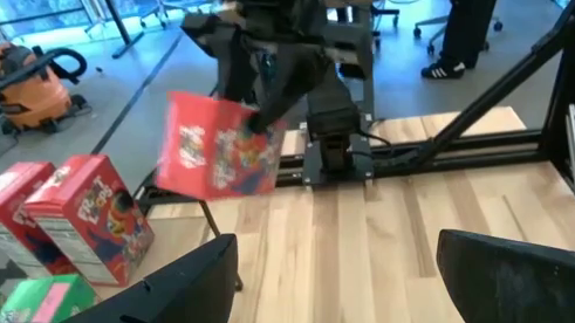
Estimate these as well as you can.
[request] Between the point at (474,309) and the point at (314,54), how far is it, in meters? Answer in JSON.
[reply] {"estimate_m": 0.263}
[request] Assess if the point at (314,54) is at a larger distance from the camera than the point at (114,105). Answer in JSON.
[reply] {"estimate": false}
[request] dist the point at (29,258) to the point at (321,259), in meters? Answer in JSON.
[reply] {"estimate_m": 0.363}
[request] Measure the point at (241,206) to the point at (114,105), straight line. [meters] Answer in JSON.
[reply] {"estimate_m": 2.950}
[request] How far does the point at (29,258) lie from the point of view of this shot, in meters? Answer in JSON.
[reply] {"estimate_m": 0.367}
[request] Next: the point at (125,284) or the point at (241,206), which is closer to the camera? Answer in JSON.
[reply] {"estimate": "point at (125,284)"}
